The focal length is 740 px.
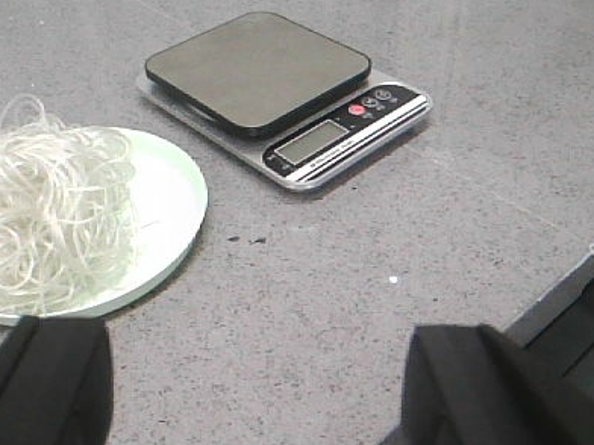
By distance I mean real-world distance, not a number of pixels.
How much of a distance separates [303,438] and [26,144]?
0.22 meters

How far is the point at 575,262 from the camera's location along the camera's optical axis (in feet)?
1.49

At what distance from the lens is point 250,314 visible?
430mm

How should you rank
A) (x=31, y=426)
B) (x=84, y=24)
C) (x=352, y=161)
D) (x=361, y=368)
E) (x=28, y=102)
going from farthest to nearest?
1. (x=84, y=24)
2. (x=28, y=102)
3. (x=352, y=161)
4. (x=361, y=368)
5. (x=31, y=426)

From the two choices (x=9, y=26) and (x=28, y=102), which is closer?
(x=28, y=102)

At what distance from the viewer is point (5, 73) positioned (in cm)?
64.9

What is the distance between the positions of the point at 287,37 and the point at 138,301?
272mm

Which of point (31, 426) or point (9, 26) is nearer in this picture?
point (31, 426)

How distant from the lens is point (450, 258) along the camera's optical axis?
1.508ft

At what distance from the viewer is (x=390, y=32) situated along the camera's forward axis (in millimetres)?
680

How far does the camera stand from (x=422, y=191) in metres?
0.51

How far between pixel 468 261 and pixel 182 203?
185mm

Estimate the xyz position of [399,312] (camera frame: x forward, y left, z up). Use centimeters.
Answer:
(42.8, -5.8, -5.1)

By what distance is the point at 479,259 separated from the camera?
458 mm

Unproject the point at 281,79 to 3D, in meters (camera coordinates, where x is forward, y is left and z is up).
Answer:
(0.555, 0.012, 0.108)

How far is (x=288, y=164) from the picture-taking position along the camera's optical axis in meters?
0.50

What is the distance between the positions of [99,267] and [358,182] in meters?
0.19

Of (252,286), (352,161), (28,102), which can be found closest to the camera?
(252,286)

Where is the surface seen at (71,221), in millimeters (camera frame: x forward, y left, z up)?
(408, 125, 0)

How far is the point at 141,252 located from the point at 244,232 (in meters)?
0.07

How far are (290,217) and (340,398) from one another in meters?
0.14

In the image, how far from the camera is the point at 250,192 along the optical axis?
51.0 centimetres

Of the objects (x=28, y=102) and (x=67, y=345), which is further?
(x=28, y=102)
